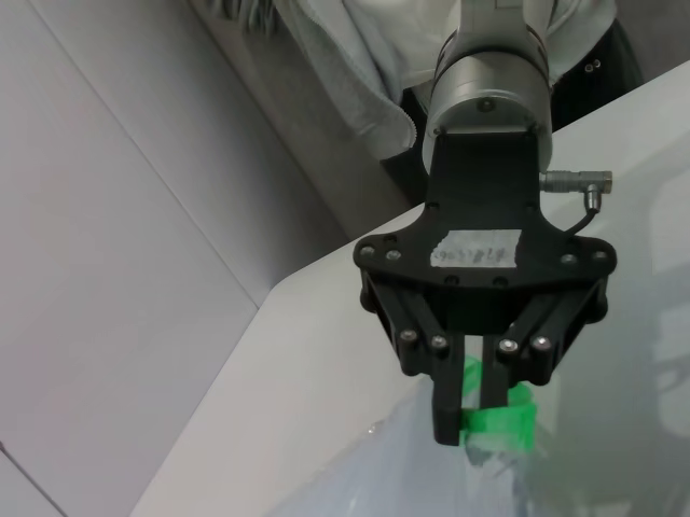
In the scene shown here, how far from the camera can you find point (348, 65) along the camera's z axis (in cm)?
84.2

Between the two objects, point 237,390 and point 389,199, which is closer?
point 237,390

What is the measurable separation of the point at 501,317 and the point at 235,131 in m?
0.844

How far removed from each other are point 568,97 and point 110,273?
1.851 feet

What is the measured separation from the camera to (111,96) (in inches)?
30.46

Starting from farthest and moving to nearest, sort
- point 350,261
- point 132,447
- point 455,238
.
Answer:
point 350,261
point 132,447
point 455,238

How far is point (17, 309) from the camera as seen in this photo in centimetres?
54.2

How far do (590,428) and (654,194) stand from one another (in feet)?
0.769

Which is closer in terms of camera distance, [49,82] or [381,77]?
[49,82]

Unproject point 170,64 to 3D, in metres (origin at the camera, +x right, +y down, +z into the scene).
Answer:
(-0.234, -0.278, 0.929)

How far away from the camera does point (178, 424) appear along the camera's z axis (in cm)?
64.7

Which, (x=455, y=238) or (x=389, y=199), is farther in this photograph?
(x=389, y=199)

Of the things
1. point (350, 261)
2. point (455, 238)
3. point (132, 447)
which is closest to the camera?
point (455, 238)

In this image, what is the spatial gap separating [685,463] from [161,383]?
493 mm

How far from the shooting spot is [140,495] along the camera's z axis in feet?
1.878

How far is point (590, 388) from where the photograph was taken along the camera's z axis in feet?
1.134

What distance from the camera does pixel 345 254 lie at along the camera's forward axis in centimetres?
83.5

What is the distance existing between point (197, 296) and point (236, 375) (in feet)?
0.381

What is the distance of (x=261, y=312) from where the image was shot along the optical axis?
83.9cm

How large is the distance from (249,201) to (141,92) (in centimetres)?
21.6

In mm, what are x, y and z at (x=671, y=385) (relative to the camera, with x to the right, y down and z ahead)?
(158, 59, 315)

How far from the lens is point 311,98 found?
1.119m

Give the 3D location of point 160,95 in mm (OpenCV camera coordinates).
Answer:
(-233, -220, 870)
